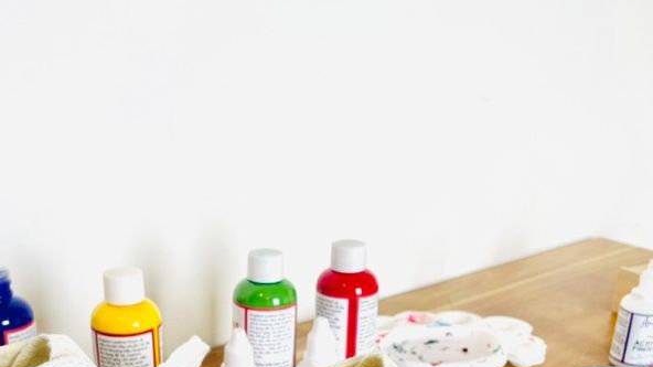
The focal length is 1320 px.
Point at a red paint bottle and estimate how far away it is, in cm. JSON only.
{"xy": [349, 299], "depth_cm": 74.5}
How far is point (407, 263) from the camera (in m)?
0.918
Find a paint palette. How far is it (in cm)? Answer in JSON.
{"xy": [458, 343], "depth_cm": 80.5}
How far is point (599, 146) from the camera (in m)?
1.027
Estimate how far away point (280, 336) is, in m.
0.729
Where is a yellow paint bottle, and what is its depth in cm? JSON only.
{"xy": [126, 326], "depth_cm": 68.4}
